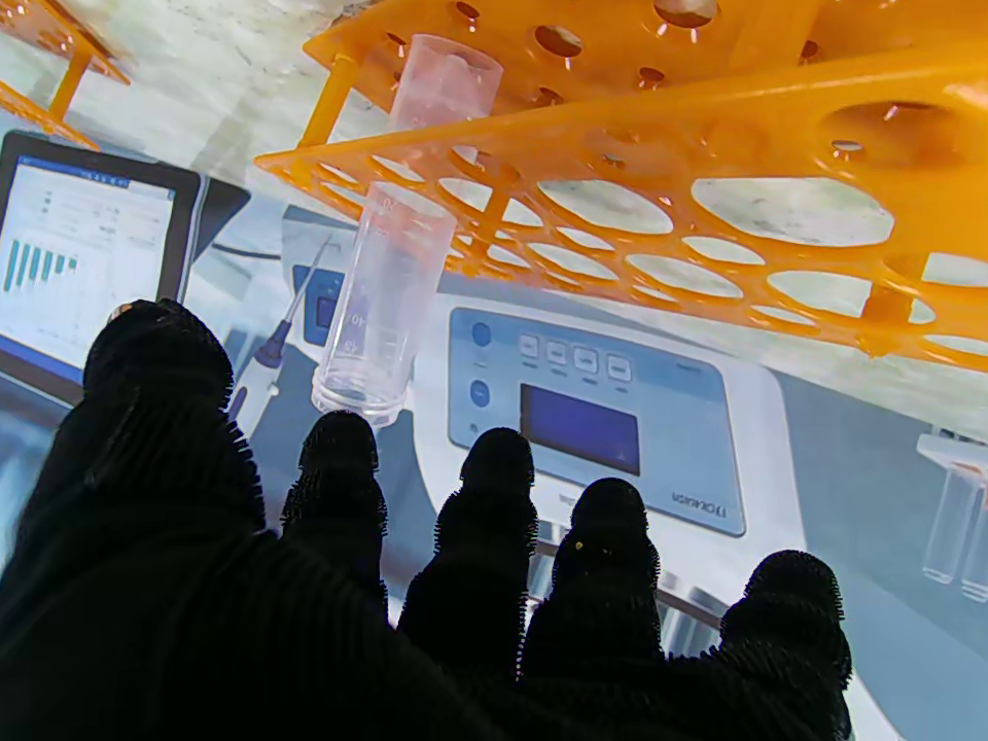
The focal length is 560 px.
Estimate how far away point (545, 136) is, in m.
0.099
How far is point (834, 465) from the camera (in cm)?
58.3
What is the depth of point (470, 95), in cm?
15.8
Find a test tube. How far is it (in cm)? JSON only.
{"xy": [960, 495], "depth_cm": 56.0}
